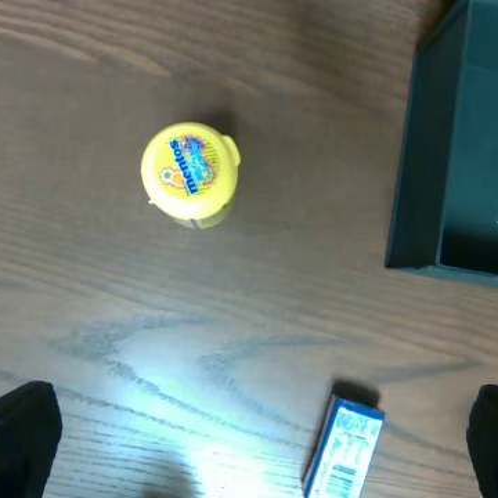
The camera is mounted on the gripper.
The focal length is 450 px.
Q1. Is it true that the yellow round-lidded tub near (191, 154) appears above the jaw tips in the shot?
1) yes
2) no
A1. 1) yes

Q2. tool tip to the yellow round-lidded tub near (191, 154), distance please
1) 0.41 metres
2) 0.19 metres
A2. 2) 0.19 metres

